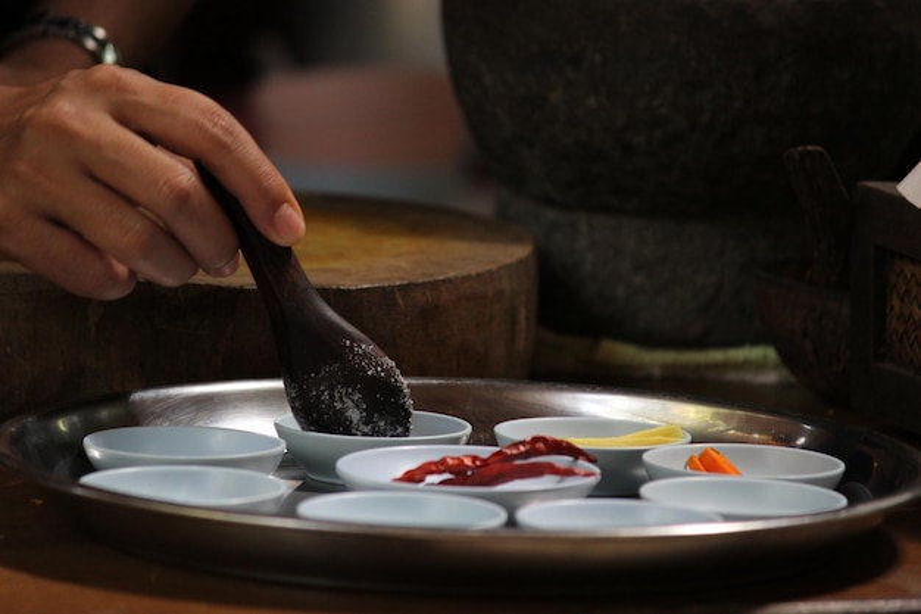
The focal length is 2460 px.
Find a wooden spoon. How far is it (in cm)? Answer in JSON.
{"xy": [319, 343], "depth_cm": 98.2}
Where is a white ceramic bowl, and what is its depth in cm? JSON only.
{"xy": [415, 455], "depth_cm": 91.8}
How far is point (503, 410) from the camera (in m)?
1.032
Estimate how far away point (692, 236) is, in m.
1.307
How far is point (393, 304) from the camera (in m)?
1.122
